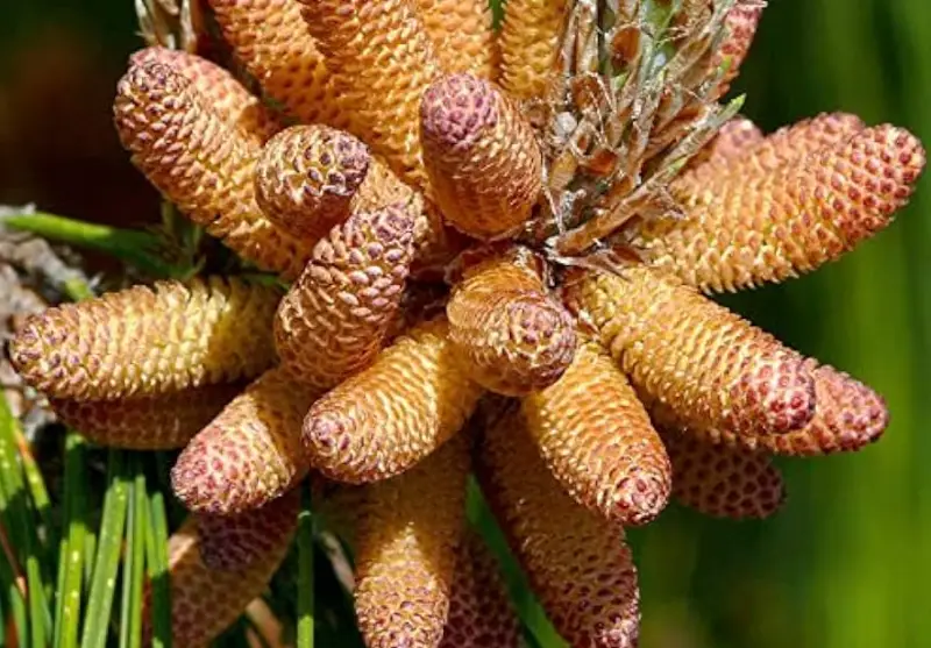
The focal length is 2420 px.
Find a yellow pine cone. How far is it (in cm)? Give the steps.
Pixel: (787, 212)
Opposite edges: (649, 263), (924, 158)
Size in the image = √((924 − 649)² + (263 − 158)²) = 294 px
Real size ≈ 2.9 cm
Distance from the camera = focal length × real size / size in the image = 2420 × 2.9 / 294 = 23.9 cm
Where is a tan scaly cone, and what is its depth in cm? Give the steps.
Pixel: (149, 340)
Opposite edges: (12, 358), (272, 319)
Size in the image = √((272 − 12)² + (358 − 319)²) = 263 px
Real size ≈ 2.5 cm
Distance from the camera = focal length × real size / size in the image = 2420 × 2.5 / 263 = 23.0 cm
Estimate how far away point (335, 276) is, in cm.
21.7
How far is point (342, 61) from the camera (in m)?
0.227
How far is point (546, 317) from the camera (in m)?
0.216
